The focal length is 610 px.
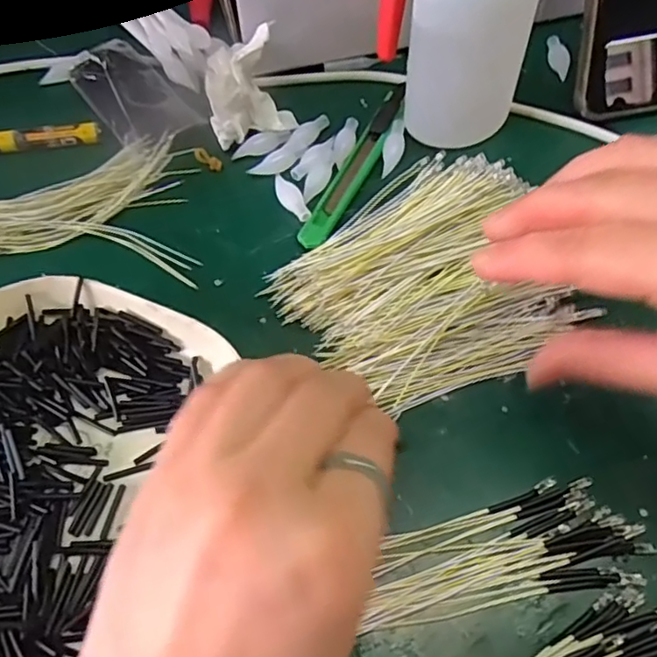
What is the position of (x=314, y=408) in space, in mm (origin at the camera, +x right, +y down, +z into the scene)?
(-4, 21, 161)

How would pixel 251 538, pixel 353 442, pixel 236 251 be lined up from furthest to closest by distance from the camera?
pixel 236 251, pixel 353 442, pixel 251 538

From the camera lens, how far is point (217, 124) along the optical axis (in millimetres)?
311

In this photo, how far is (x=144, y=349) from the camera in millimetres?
254

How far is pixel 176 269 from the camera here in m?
0.28

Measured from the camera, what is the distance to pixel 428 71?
0.928 feet

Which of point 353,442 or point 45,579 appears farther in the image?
point 45,579

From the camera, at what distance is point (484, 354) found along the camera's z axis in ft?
0.84

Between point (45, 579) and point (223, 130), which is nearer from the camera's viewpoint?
point (45, 579)

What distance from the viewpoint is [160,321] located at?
0.25 m

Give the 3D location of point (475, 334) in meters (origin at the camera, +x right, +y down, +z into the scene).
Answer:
(0.063, 0.002, 0.260)

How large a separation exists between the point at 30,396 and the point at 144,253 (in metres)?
0.08

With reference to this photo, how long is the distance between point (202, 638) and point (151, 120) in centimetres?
27.3

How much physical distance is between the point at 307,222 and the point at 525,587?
17.9 centimetres

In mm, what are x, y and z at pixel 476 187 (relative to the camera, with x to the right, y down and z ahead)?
(68, -65, 281)

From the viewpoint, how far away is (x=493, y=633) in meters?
0.20

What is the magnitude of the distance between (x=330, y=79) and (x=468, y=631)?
0.948ft

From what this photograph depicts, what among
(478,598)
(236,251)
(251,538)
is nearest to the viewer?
(251,538)

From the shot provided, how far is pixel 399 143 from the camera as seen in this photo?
1.031 feet

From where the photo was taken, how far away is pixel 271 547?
0.13 metres

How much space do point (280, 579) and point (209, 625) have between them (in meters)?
0.02

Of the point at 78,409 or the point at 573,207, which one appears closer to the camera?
the point at 573,207

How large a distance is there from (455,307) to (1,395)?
0.618ft
